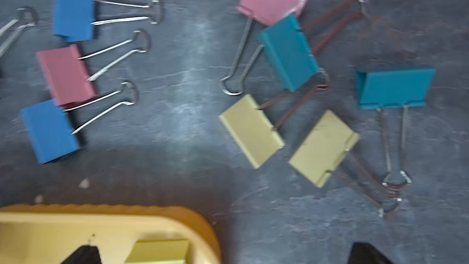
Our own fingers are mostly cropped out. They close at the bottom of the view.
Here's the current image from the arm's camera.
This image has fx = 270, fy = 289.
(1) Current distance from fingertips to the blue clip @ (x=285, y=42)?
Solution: roughly 16.9 centimetres
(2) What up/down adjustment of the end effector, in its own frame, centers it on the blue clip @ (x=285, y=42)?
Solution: 3.6 centimetres up
